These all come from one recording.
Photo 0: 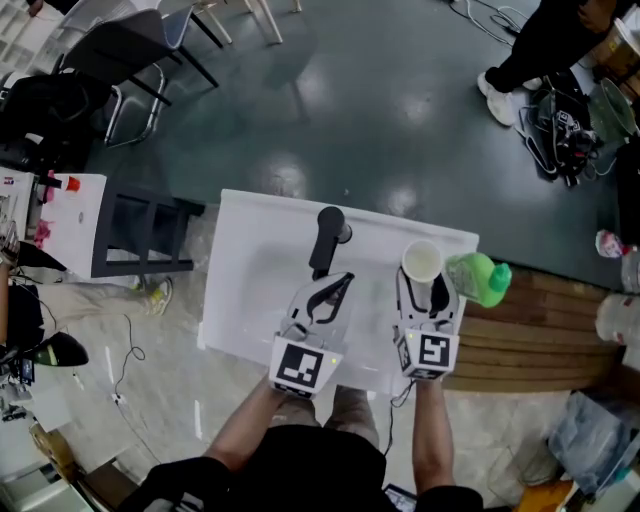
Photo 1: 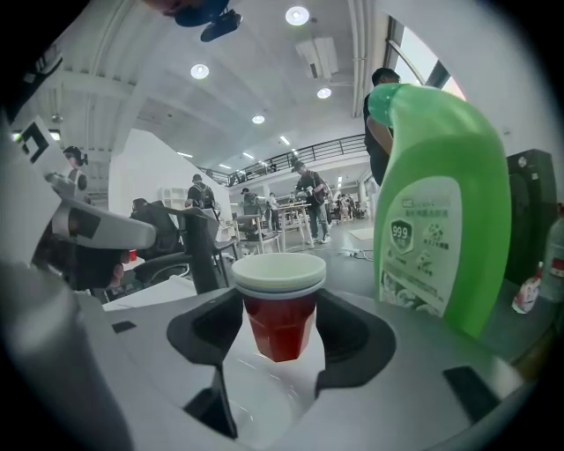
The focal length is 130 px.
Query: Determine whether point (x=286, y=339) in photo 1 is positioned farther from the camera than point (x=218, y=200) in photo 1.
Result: no
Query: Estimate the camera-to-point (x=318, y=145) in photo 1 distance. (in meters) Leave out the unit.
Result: 5.17
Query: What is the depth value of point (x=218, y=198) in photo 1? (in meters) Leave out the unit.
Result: 4.85
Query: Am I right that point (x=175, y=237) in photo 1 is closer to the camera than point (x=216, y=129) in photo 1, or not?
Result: yes
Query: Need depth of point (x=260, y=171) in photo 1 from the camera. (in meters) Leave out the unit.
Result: 6.61
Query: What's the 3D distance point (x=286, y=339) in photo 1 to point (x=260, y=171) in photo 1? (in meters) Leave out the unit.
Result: 7.22
